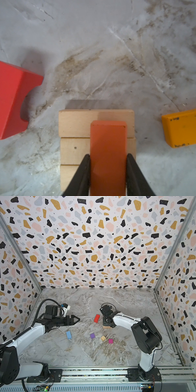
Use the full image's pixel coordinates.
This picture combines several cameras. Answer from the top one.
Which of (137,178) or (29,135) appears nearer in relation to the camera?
(137,178)

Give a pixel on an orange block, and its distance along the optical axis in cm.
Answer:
(108, 135), 8.6 cm

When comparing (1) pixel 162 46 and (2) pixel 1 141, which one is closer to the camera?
(1) pixel 162 46

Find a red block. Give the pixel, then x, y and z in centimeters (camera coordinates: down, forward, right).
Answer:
(3, 98), at (0.0, 10.3, -8.0)

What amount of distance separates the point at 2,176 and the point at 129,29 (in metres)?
0.212

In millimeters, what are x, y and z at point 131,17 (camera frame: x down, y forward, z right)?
(-82, 115, 37)

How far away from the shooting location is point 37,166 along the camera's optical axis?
0.133 meters

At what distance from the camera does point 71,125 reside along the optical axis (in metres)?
0.111

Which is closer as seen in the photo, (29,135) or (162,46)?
(162,46)

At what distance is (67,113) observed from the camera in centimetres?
11.1

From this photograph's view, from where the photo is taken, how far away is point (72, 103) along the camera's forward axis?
12.6 cm

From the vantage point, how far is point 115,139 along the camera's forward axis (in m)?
0.085

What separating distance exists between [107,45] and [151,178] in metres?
0.145

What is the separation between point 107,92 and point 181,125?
0.079 m

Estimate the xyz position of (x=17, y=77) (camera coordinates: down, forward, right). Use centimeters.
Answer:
(-1.7, 10.1, -6.8)

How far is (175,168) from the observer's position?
113 mm

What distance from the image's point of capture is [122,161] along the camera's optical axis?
0.275ft

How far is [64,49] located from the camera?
0.411 feet

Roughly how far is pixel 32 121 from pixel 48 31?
0.096 metres
